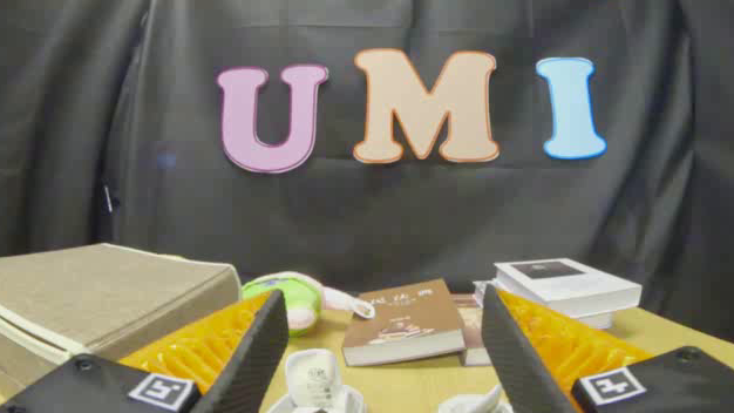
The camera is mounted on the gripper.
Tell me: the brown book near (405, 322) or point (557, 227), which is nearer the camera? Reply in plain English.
The brown book near (405, 322) is closer to the camera.

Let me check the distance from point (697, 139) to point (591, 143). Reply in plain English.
Straight line: 0.393 meters.

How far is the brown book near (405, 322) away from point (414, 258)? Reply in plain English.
About 0.426 meters, straight-line.

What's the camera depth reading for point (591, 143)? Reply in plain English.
Point (591, 143) sits about 0.912 meters away.

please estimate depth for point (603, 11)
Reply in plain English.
0.881 meters.

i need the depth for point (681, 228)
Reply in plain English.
About 0.880 meters from the camera.

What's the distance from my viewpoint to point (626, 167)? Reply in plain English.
Approximately 0.885 meters.

